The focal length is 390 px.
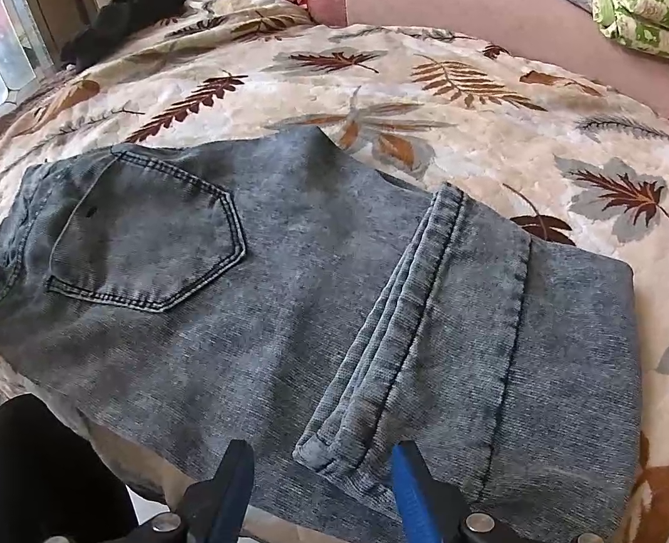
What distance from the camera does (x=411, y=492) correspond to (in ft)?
0.284

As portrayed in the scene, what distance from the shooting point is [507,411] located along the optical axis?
157 millimetres

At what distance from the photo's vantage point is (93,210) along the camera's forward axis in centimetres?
22.6

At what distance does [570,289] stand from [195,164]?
0.851ft

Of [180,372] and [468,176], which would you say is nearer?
[180,372]

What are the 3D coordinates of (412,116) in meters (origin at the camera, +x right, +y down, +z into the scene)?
(0.076, -0.156, 0.356)

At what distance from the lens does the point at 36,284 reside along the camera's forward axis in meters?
0.208

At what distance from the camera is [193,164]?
0.856 feet

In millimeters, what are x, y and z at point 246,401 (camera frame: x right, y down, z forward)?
(-42, 61, 172)

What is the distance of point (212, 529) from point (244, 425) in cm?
10.2

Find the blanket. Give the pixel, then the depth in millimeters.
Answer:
(594, 157), 327 millimeters

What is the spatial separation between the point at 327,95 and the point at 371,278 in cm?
26.2

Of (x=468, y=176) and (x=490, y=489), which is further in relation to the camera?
(x=468, y=176)

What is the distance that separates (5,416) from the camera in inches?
8.93

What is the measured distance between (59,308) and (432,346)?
22.5 centimetres

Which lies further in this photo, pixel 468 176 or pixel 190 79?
pixel 190 79

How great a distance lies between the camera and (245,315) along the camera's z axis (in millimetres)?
201

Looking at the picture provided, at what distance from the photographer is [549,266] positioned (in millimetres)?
209
